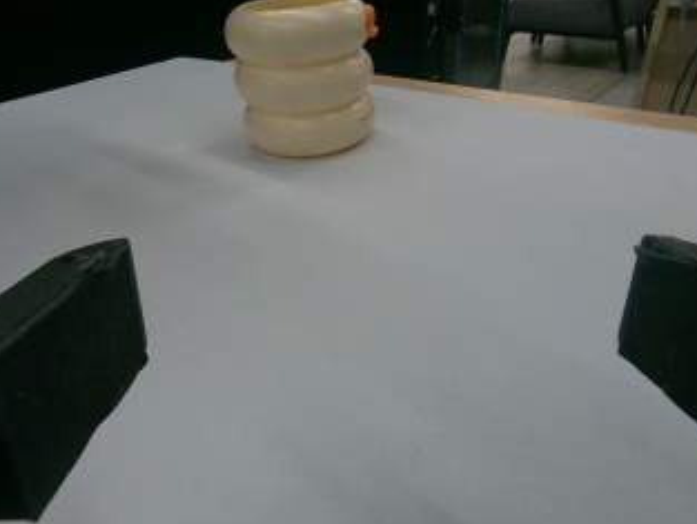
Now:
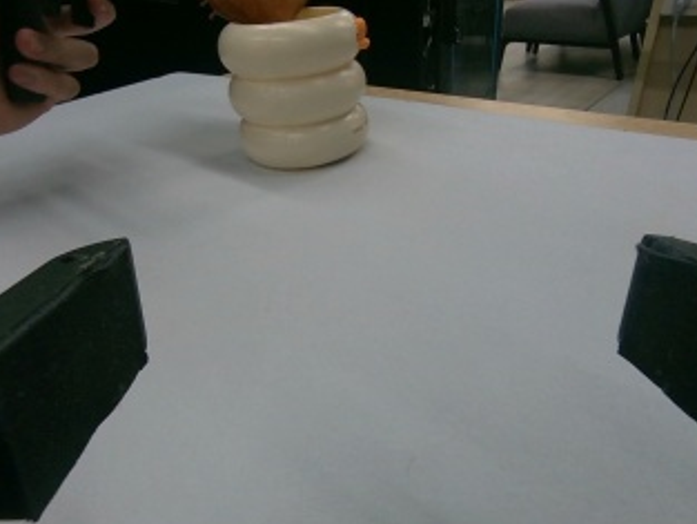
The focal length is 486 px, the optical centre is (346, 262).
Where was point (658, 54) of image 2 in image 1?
[664, 47]
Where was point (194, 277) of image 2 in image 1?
[200, 264]
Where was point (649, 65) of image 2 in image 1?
[655, 58]
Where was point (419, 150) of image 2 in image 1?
[425, 140]
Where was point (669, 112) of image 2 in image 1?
[674, 106]
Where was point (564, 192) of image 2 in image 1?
[570, 186]
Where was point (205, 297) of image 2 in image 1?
[211, 285]
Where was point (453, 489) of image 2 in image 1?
[458, 479]
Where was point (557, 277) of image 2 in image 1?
[563, 271]
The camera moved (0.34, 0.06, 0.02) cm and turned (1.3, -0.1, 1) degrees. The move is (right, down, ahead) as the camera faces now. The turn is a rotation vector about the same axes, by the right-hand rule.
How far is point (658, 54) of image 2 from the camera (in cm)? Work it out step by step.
Match in image 1: (664, 47)
Lens distortion: small
With the camera's turn undone = (664, 47) rotated by (-1.3, 0.1, -1) degrees = (658, 54)
Shift in x = 658 - 658 = 0 px, too small to triangulate
Depth ≈ 127.1 cm
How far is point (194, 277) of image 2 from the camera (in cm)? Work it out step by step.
Match in image 1: (200, 264)
Lens distortion: small
With the camera's turn undone = (200, 264) rotated by (-1.3, 0.1, -1) degrees = (201, 278)
Shift in x = 201 - 194 = 7 px, too small to triangulate
Depth ≈ 25.7 cm
